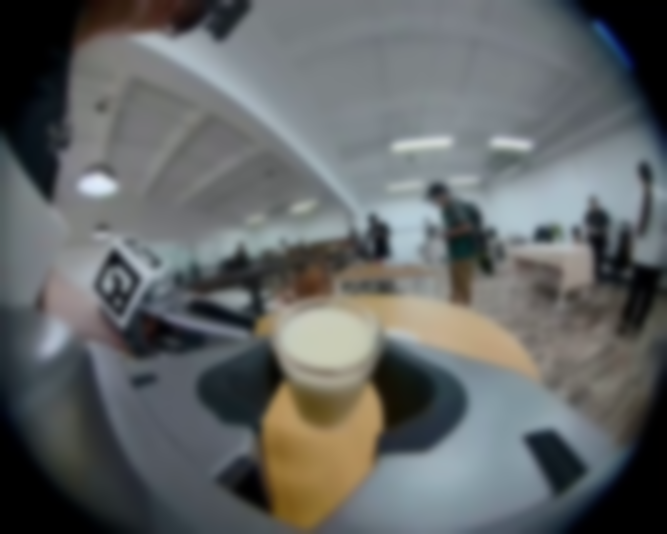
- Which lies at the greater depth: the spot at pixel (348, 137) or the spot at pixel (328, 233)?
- the spot at pixel (328, 233)
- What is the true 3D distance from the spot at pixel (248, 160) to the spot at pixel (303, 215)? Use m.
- It's about 3.05 meters.
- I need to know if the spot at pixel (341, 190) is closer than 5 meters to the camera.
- Yes.
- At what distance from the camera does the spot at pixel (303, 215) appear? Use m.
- 6.10 meters, roughly.
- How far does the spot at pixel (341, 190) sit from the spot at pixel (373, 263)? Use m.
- About 2.19 meters apart.
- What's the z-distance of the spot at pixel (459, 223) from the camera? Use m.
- The camera is 1.29 meters from the spot at pixel (459, 223).
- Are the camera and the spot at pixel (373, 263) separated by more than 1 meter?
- Yes.
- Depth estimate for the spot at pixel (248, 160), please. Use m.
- 3.30 meters, roughly.
